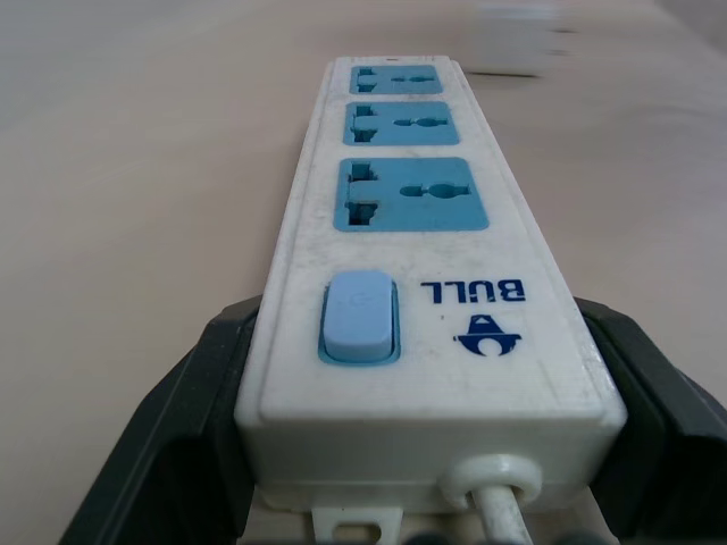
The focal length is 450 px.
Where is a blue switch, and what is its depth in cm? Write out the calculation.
Pixel: (359, 328)
Edges: (323, 317), (395, 317)
Span in pixels = 395 − 323 = 72 px
Physical span ≈ 1.1 cm
Distance from the camera = focal length × physical span ÷ span in pixels = 450 × 1.1 ÷ 72 = 6.9 cm
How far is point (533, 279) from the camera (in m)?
0.08
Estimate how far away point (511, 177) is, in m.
0.11
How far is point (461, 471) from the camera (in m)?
0.07
